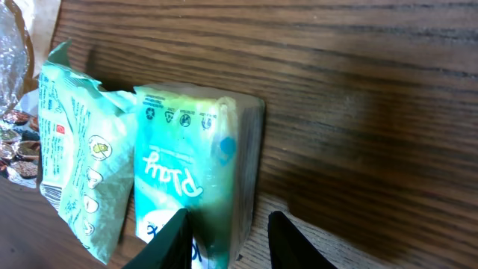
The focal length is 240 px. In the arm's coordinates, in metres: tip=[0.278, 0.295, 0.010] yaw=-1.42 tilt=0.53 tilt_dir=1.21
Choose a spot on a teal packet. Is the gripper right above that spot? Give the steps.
Teal packet: at (199, 122)
Where the gripper would land: (236, 222)
Offset right in the image: about -0.009 m
Offset up in the image: about 0.040 m
Image right, in the arm's axes = (cos(yaw), sin(yaw)) = (cos(-1.42), sin(-1.42)) = (0.150, -0.989)
Image up, in the arm's axes = (-sin(yaw), cos(yaw)) = (0.989, 0.150)
Move = offset right * image right + offset up * image up = -0.009 * (0.150, -0.989) + 0.040 * (0.989, 0.150) = (0.038, 0.015) m
Goal = tip + move = (0.278, 0.295) + (0.038, 0.015) = (0.316, 0.310) m
Distance to move = sqrt(0.038^2 + 0.015^2) = 0.041 m
Lined up (within 0.02 m)? 0.041 >= 0.02, so no
